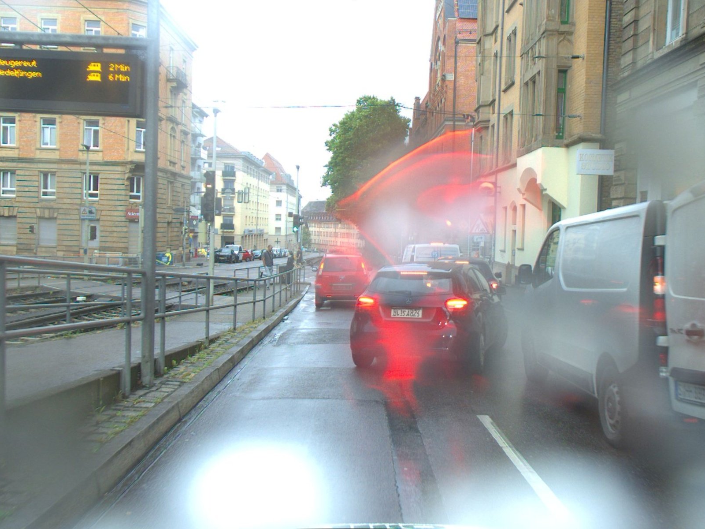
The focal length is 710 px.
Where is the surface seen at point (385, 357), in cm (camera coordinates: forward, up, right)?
(915, -114, 43)

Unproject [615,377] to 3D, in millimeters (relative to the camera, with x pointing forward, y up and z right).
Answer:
(6028, -908, 2227)

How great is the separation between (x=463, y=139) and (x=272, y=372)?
2074 inches

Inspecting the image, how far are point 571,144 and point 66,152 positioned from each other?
4278 centimetres

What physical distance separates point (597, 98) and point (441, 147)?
137ft

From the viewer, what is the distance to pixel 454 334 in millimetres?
8828

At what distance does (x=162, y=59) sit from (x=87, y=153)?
50.7 metres

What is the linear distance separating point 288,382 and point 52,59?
4.16 metres

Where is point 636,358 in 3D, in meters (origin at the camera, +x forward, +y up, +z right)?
(5.49, -0.69, 2.18)

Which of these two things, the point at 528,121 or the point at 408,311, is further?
the point at 528,121

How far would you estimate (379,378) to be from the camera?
8.86 m

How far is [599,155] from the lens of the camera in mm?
17912

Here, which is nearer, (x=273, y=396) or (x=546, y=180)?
(x=273, y=396)

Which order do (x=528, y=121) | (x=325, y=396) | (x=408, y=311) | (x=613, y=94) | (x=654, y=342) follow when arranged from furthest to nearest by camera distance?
(x=528, y=121) > (x=613, y=94) > (x=408, y=311) > (x=325, y=396) > (x=654, y=342)

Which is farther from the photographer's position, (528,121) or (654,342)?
(528,121)

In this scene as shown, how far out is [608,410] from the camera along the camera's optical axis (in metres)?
6.18

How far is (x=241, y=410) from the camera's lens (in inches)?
277

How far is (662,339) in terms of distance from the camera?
5.13m

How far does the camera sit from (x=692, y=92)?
14644 millimetres

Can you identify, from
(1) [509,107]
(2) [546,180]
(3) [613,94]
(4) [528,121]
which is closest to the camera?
(3) [613,94]

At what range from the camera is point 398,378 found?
889 centimetres

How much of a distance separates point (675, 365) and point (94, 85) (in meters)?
5.62

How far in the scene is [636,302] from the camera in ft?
18.1
